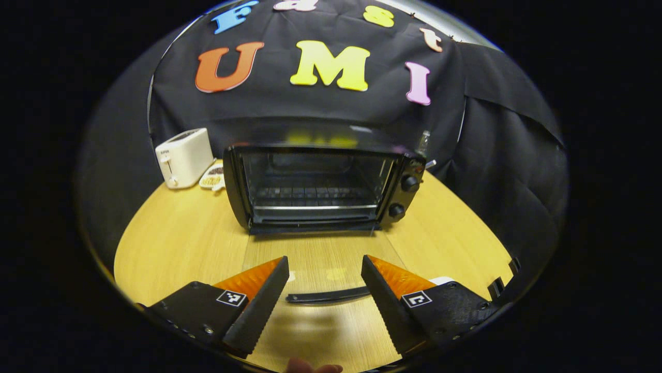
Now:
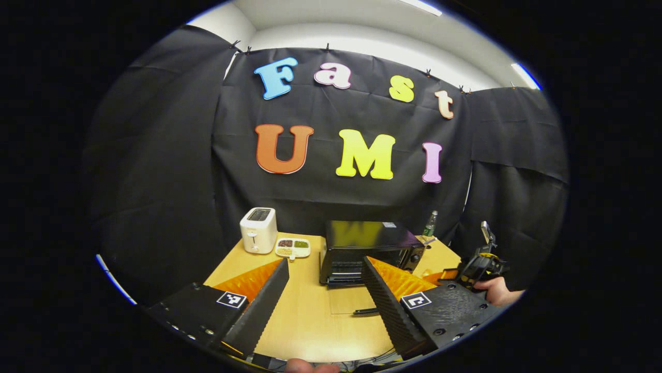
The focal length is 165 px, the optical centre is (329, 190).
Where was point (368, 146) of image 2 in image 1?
[334, 55]
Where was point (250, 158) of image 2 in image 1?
[188, 84]
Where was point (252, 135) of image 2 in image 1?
[194, 65]
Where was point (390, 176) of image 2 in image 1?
[363, 87]
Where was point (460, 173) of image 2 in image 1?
[451, 105]
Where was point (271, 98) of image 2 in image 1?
[221, 32]
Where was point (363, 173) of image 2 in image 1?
[327, 81]
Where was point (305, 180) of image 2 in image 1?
[252, 93]
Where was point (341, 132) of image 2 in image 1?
[299, 43]
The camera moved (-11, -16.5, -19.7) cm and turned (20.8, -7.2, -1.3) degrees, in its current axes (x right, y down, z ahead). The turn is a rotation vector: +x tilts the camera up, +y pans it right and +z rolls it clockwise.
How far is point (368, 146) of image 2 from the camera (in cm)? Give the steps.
Same point in image 1: (334, 55)
Lens distortion: too large to triangulate
Estimated depth ≈ 83.9 cm
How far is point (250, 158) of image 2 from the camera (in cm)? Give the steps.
Same point in image 1: (188, 84)
Lens distortion: too large to triangulate
Estimated depth ≈ 78.0 cm
